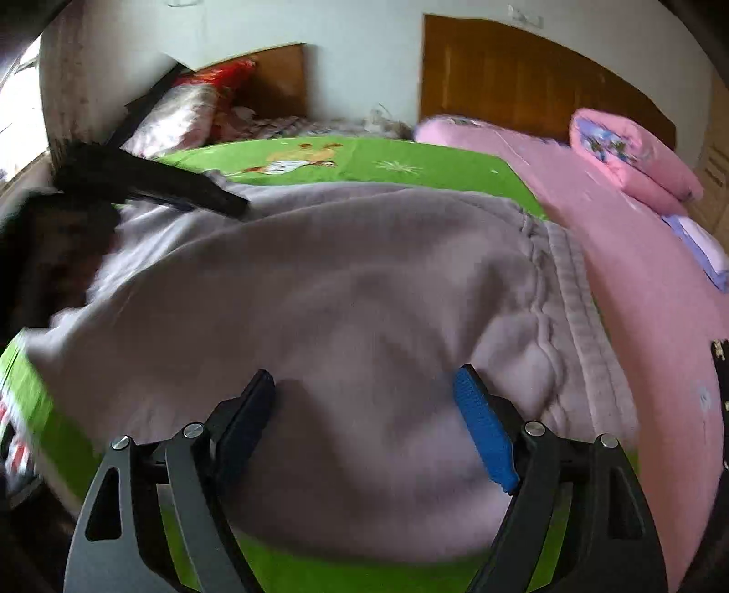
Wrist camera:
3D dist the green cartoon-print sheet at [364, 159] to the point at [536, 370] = 31 cm
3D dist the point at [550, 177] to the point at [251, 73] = 154 cm
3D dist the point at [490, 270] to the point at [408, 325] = 6 cm
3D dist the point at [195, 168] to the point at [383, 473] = 46 cm
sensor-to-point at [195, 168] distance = 34 cm
